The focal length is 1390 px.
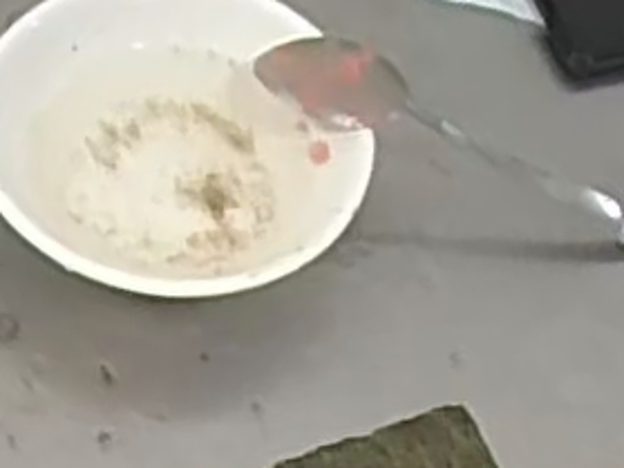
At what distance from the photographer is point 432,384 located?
518 mm

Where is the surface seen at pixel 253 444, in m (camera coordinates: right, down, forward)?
(-0.021, 0.076, 0.496)

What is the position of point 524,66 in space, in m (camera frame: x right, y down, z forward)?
(0.092, -0.073, 0.616)

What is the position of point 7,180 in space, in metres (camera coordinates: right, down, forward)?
(-0.111, -0.020, 0.501)

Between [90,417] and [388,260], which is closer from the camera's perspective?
[90,417]

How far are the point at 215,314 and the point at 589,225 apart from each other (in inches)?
6.14

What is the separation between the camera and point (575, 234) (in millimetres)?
564

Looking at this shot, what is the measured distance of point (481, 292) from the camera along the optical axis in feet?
1.784

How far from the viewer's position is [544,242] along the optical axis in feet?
1.843

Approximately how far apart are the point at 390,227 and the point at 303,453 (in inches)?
4.29

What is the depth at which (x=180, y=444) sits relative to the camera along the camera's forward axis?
0.490 metres

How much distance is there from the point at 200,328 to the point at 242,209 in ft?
0.168

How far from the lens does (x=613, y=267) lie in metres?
0.563

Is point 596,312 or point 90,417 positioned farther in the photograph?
point 596,312

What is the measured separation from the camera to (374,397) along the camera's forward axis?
0.511 m

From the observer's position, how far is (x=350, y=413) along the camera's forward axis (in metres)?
0.507

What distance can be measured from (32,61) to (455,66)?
189 millimetres

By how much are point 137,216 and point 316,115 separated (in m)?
0.077

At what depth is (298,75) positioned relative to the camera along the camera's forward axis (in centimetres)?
52.4

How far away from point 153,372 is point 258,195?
8.3cm
